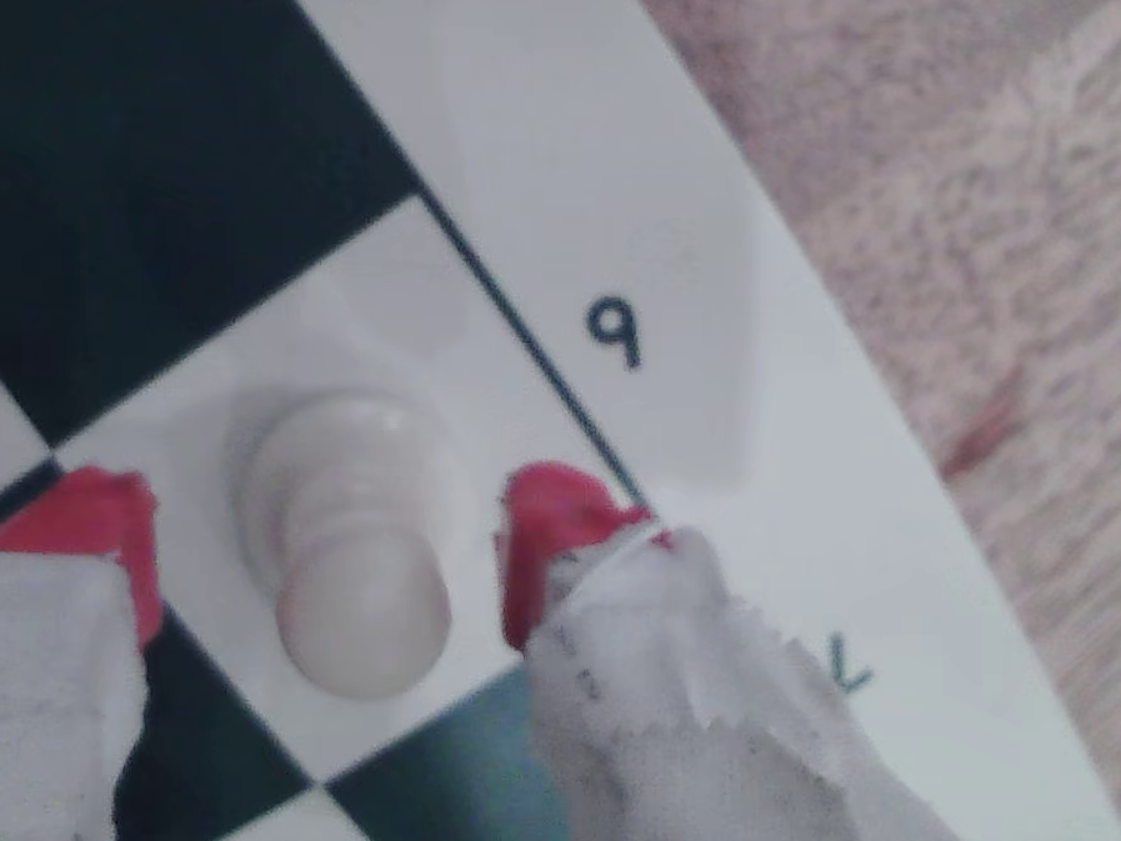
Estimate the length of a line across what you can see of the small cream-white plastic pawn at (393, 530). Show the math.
Physical size ~ 1.8 cm
Opposite edges: (260, 584), (473, 499)
Size in pixels = sqrt((473 - 260)**2 + (584 - 499)**2) = 229 px
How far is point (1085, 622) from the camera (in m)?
0.12
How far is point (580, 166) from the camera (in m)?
0.12
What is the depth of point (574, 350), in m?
0.12
